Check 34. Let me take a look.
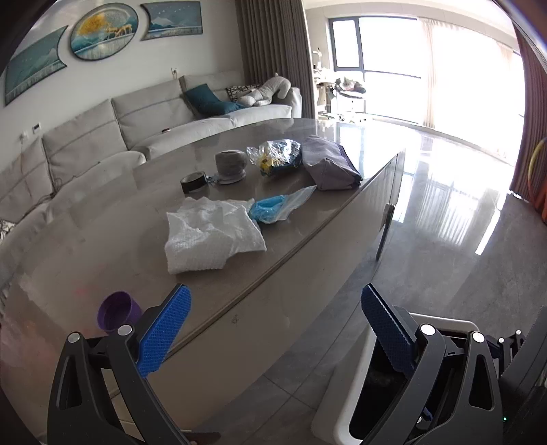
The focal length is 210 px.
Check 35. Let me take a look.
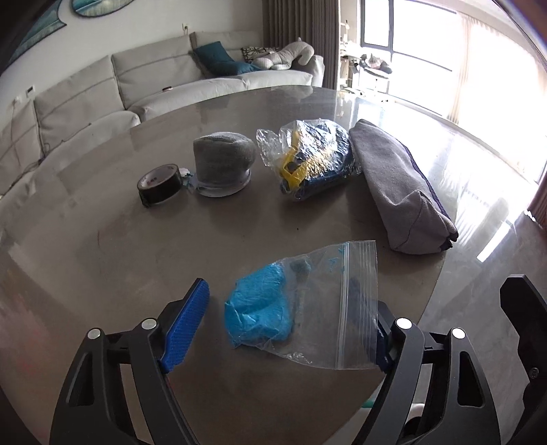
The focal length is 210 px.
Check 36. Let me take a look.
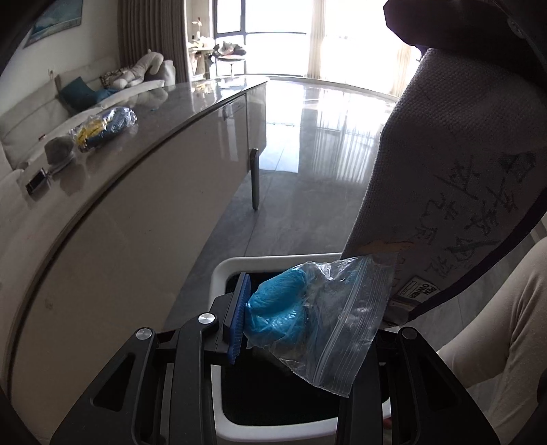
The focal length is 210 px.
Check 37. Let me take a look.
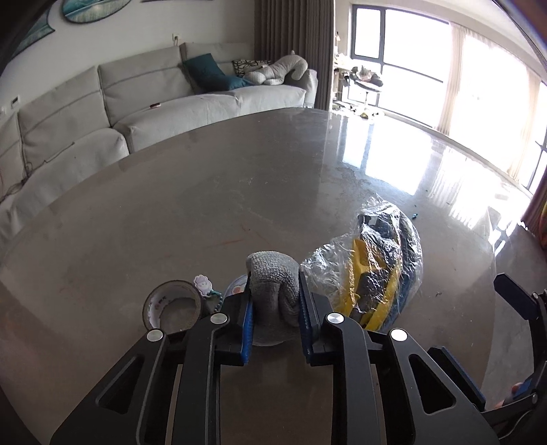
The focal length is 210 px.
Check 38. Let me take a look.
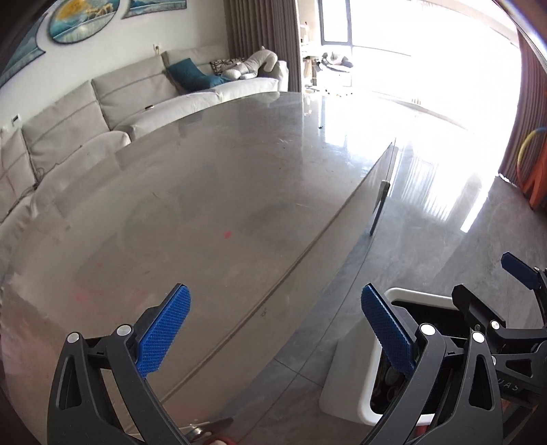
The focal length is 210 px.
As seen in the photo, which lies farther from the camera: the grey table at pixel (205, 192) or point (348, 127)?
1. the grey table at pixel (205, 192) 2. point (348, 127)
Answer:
2
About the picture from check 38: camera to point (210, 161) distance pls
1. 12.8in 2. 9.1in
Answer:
1
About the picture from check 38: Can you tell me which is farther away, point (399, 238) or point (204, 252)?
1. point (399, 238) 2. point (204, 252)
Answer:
1
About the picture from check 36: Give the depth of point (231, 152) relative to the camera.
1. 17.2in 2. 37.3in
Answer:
1
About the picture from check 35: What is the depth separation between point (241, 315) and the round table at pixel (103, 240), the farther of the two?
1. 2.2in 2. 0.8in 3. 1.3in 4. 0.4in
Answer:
1
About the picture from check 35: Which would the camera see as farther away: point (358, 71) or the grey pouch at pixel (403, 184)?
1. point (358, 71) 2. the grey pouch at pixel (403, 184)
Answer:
1
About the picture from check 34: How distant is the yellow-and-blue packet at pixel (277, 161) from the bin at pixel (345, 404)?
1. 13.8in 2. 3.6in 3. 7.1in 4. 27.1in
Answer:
1
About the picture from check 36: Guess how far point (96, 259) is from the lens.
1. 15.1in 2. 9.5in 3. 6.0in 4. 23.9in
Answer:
3
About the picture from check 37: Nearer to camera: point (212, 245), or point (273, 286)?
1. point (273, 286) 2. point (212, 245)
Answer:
1
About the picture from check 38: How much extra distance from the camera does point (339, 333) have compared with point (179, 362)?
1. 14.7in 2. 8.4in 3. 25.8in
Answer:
1
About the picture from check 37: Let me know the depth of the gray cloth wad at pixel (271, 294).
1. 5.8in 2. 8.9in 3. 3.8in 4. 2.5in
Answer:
3
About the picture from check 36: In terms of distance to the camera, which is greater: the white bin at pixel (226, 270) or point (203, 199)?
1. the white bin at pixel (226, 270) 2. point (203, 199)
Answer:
2
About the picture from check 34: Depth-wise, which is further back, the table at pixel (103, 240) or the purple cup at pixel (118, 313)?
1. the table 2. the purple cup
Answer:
1
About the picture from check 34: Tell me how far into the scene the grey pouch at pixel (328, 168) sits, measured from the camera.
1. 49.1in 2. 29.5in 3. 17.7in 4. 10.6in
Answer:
4
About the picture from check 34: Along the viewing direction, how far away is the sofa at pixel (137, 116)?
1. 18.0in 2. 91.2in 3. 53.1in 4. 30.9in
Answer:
3
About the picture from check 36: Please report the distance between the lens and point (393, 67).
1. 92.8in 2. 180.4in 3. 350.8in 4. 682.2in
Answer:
1
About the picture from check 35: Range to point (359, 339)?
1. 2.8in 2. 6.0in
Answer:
1
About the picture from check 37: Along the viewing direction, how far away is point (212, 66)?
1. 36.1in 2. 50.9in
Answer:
2
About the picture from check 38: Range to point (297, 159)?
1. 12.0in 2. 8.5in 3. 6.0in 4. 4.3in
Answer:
1
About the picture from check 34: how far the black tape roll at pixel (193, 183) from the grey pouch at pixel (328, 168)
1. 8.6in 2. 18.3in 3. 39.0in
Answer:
1
